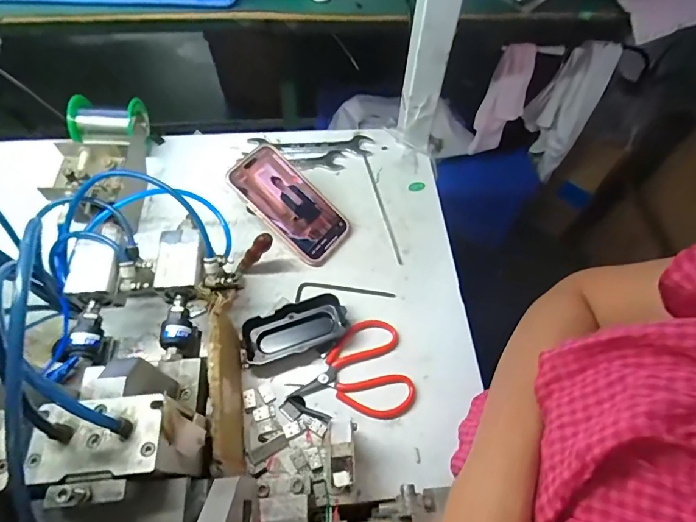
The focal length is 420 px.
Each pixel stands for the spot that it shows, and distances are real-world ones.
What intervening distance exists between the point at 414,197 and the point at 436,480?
339 millimetres

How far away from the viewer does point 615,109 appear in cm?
116.3

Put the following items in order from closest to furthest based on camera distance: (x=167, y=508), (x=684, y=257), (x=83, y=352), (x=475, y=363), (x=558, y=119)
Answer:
(x=684, y=257) → (x=167, y=508) → (x=83, y=352) → (x=475, y=363) → (x=558, y=119)

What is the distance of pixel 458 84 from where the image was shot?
1.017 meters

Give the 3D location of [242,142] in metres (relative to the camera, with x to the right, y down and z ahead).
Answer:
(-0.149, -0.168, 0.594)

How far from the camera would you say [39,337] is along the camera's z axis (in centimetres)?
45.8

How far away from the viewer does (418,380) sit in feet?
1.451

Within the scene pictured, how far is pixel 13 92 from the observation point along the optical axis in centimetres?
113.1

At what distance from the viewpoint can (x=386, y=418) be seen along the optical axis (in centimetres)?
42.4

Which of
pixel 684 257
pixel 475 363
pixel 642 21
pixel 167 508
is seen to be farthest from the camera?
pixel 642 21

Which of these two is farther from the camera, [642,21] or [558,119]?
[558,119]

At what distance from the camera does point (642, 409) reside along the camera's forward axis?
0.666 ft

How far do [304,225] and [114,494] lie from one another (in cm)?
32.8

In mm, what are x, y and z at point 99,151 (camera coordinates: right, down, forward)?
(-286, -126, 487)

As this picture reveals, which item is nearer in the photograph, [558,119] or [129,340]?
[129,340]

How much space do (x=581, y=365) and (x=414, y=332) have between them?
21.6 cm

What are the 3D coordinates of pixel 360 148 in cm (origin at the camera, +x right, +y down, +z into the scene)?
(1.9, -16.3, 59.8)

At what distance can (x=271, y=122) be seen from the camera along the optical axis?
137.5 cm

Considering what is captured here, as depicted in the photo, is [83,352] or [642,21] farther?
[642,21]

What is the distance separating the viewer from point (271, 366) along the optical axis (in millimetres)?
445

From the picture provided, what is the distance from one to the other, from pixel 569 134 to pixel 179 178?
2.677ft

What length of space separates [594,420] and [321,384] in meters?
0.265

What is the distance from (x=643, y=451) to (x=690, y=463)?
18 millimetres
